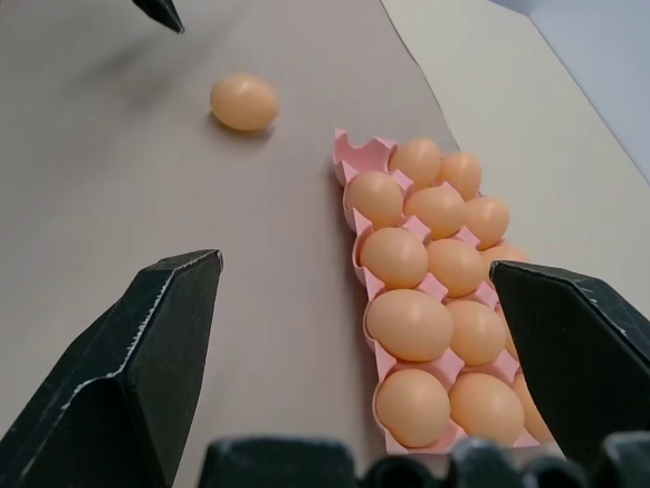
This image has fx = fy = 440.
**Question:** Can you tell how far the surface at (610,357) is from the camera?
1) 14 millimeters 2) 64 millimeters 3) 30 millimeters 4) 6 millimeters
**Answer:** 2)

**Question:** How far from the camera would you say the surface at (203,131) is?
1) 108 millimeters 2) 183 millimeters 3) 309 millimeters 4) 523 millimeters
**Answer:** 3)

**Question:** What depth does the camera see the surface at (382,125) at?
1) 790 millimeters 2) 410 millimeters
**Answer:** 2)

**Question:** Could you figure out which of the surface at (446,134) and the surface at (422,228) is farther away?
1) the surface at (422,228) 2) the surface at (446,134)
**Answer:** 2)

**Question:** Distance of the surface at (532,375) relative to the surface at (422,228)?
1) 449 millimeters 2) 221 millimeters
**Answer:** 2)

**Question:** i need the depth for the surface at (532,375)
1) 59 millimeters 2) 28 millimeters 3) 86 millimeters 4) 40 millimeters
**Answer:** 3)

